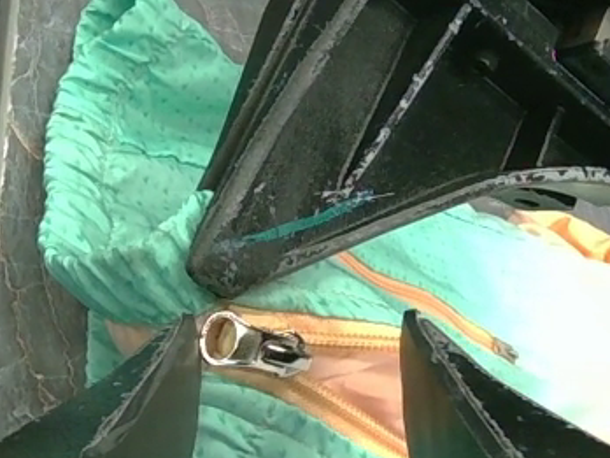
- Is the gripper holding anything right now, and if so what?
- Nothing clearly gripped; fingers are open
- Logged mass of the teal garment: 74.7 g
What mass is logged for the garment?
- 74.7 g
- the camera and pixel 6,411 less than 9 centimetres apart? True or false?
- false
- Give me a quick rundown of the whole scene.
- A teal garment with orange zips lies on a dark, veined surface. A scuffed black bracket-like part reaches in from the top over the fabric, and two dark gripper fingers sit at the bottom on either side of a silver zip pull. Bright light washes out the fabric on the right.
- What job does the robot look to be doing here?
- Probably working a zip
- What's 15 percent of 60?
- 9
